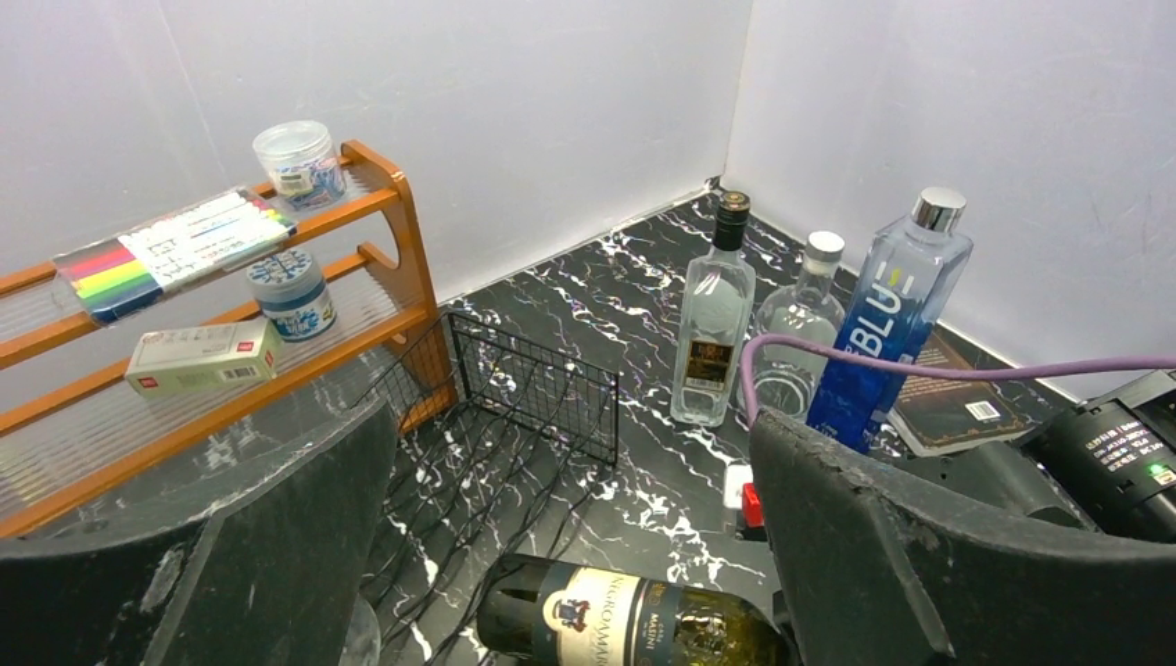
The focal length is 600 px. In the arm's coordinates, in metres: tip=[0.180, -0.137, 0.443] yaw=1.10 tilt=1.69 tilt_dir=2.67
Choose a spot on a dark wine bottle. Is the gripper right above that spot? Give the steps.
Dark wine bottle: pixel (565, 613)
Going straight down, the gripper lands: below the picture
Error right in the picture ≈ -0.006 m
Error up in the picture ≈ 0.078 m
Picture right, in the arm's axes = (cos(yaw), sin(yaw)) = (cos(1.10), sin(1.10)) = (0.454, 0.891)
Picture up, in the arm's axes = (-sin(yaw), cos(yaw)) = (-0.891, 0.454)
Move = error right * picture right + error up * picture up = -0.006 * (0.454, 0.891) + 0.078 * (-0.891, 0.454) = (-0.072, 0.030) m
New position = tip + move = (0.180, -0.137) + (-0.072, 0.030) = (0.108, -0.107) m
Distance to move = sqrt((-0.072)^2 + 0.030^2) = 0.078 m
Lined up (within 0.02 m)? 0.078 >= 0.02, so no
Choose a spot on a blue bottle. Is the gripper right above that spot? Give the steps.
Blue bottle: pixel (917, 260)
Going straight down, the gripper lands: below the picture
Error right in the picture ≈ 0.271 m
Error up in the picture ≈ 0.290 m
Picture right, in the arm's axes = (cos(yaw), sin(yaw)) = (cos(1.10), sin(1.10)) = (0.454, 0.891)
Picture up, in the arm's axes = (-sin(yaw), cos(yaw)) = (-0.891, 0.454)
Move = error right * picture right + error up * picture up = 0.271 * (0.454, 0.891) + 0.290 * (-0.891, 0.454) = (-0.135, 0.373) m
New position = tip + move = (0.180, -0.137) + (-0.135, 0.373) = (0.045, 0.236) m
Distance to move = sqrt((-0.135)^2 + 0.373^2) = 0.397 m
Lined up (within 0.02 m)? 0.397 >= 0.02, so no
